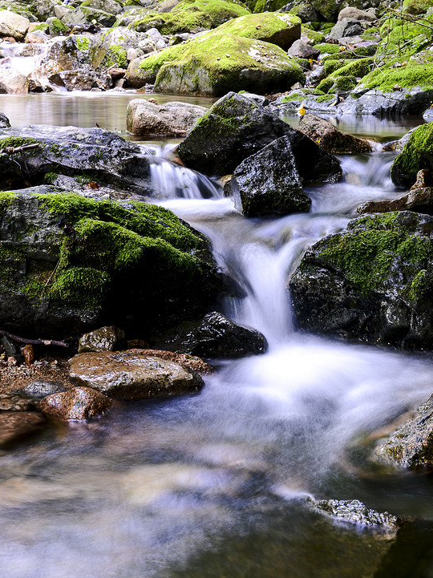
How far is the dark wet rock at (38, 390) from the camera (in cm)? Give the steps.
Edges: (15, 392), (69, 389)
Actual span ≈ 39.4 cm
Span in the image = √((69 − 15)² + (392 − 389)²) = 54 px
Focal length ≈ 550 px
Distance = focal length × actual span / span in the image = 550 × 39.4 / 54 = 401.3 cm
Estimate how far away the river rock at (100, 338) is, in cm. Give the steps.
Edges: (78, 340), (124, 338)
Actual span ≈ 38.1 cm
Span in the image = √((124 − 78)² + (340 − 338)²) = 46 px
Distance = focal length × actual span / span in the image = 550 × 38.1 / 46 = 455.5 cm
